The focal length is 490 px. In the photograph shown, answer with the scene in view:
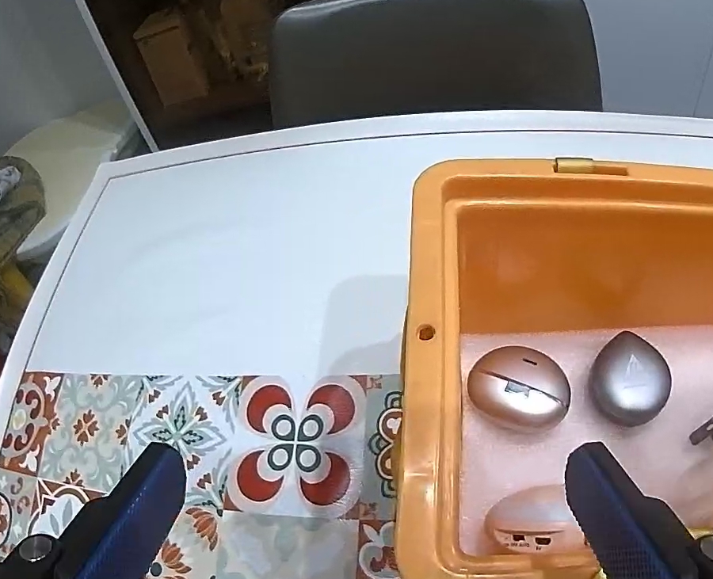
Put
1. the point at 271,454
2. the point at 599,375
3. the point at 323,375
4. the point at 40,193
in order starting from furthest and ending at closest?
the point at 40,193, the point at 323,375, the point at 271,454, the point at 599,375

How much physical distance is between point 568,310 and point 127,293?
0.374 m

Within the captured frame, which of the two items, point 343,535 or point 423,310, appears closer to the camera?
point 423,310

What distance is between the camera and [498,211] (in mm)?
230

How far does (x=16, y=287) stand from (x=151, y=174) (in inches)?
28.11

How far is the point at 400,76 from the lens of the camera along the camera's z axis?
0.507 m

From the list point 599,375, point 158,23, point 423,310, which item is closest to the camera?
point 423,310

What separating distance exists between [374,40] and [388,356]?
1.158ft

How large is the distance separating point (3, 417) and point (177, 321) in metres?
0.208

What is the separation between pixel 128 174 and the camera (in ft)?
1.774

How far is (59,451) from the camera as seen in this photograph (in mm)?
335

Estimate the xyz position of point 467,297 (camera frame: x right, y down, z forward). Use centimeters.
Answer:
(6.6, 0.5, 28.7)

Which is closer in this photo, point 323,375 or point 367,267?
point 323,375

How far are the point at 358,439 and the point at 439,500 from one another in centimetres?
16.9

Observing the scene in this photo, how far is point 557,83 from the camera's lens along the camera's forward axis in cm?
49.2

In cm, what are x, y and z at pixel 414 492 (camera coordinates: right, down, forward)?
(1.8, 6.4, 14.5)

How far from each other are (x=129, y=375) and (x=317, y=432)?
0.566ft

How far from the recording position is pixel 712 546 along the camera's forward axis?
61 mm

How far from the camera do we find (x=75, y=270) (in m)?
0.459

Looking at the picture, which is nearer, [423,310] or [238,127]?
[423,310]

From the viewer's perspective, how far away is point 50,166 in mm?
1109

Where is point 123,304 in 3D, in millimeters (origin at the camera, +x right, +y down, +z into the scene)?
(-216, 12, 416)

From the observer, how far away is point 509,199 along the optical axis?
8.95 inches
